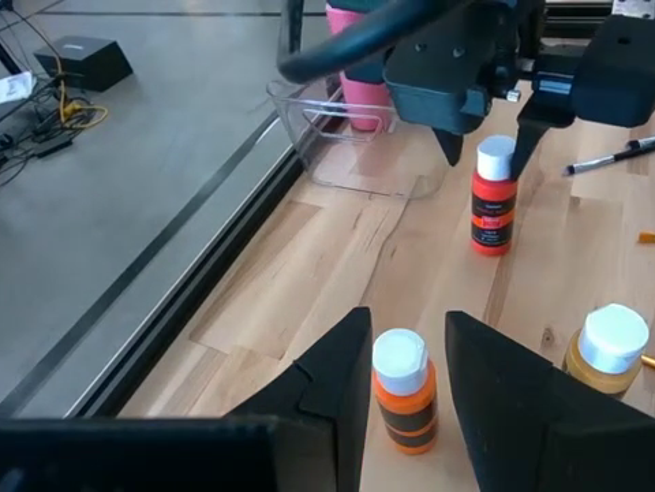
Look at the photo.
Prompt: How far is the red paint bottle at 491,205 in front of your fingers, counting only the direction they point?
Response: 8.7 inches ahead.

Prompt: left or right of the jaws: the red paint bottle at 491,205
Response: That's right.

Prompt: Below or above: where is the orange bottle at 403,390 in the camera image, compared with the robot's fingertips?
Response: The orange bottle at 403,390 appears below the robot's fingertips in the camera image.

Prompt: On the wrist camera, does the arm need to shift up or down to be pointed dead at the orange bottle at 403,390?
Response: It's down.

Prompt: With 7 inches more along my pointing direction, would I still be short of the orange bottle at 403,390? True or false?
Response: false

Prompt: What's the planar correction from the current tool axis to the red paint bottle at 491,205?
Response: It's 3.1 inches to the right and 1.0 inches down.

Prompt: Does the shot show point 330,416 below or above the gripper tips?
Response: Point 330,416 appears below the gripper tips in the shot.

